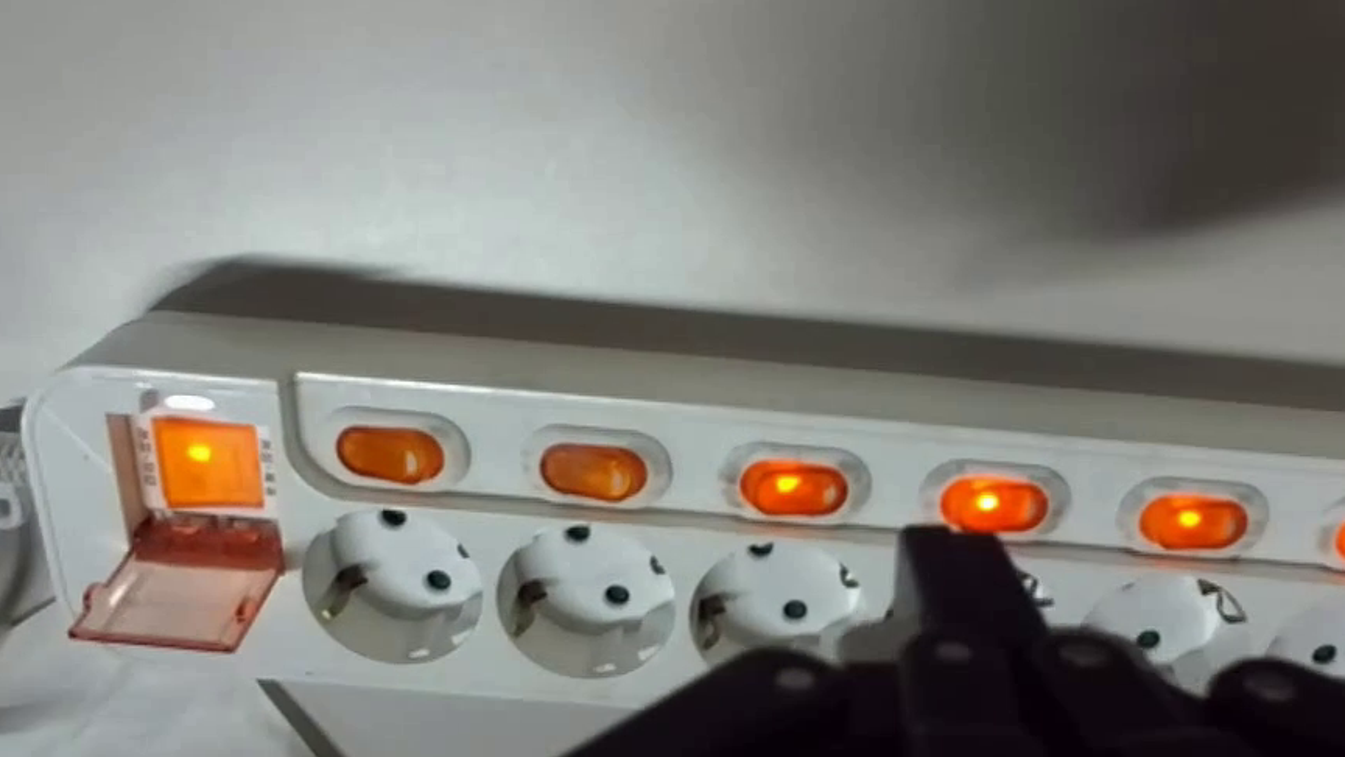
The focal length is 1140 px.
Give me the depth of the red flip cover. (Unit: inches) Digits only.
9.3

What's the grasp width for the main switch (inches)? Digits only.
0.9

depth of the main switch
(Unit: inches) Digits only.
9.5

